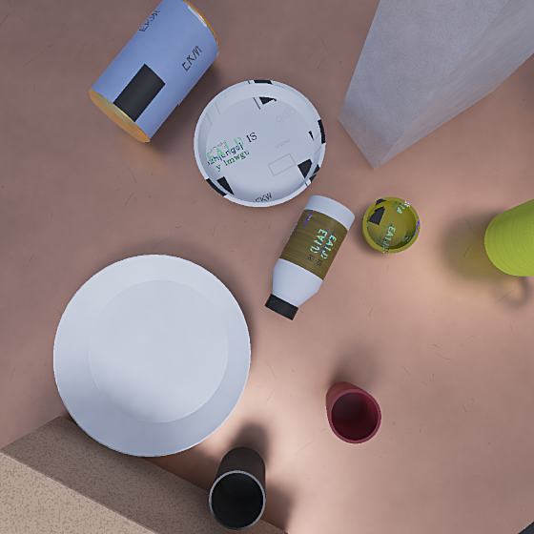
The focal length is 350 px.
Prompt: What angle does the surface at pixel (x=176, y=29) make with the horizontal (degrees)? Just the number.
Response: 19

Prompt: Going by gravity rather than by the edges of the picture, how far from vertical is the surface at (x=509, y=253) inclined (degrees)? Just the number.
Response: 2

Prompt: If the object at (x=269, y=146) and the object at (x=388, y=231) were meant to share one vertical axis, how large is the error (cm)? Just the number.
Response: 15.4

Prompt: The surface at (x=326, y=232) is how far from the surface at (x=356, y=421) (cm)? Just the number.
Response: 17.9

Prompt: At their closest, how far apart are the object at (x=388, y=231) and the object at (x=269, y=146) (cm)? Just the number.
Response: 6.0

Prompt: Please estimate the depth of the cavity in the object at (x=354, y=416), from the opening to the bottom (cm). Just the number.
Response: 4.0

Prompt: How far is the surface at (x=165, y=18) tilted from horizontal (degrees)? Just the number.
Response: 5

